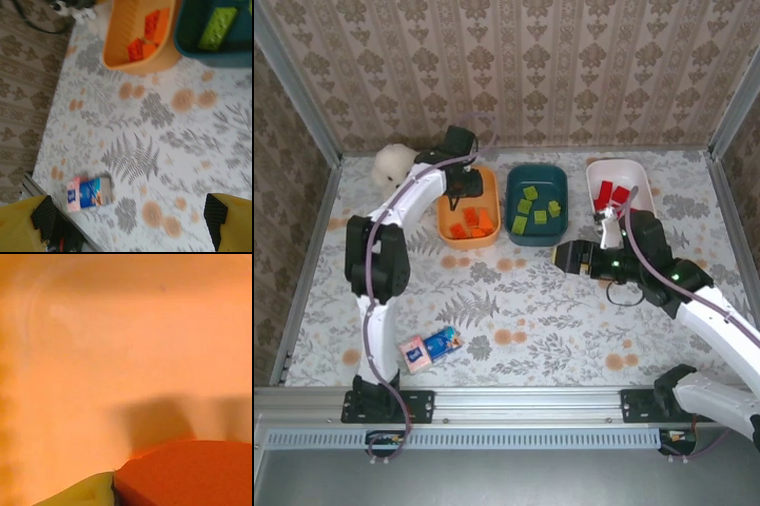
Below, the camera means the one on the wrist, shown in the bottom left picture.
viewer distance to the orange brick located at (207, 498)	2.9 in
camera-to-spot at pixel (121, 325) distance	7.6 in
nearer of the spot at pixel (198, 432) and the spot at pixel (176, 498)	the spot at pixel (176, 498)
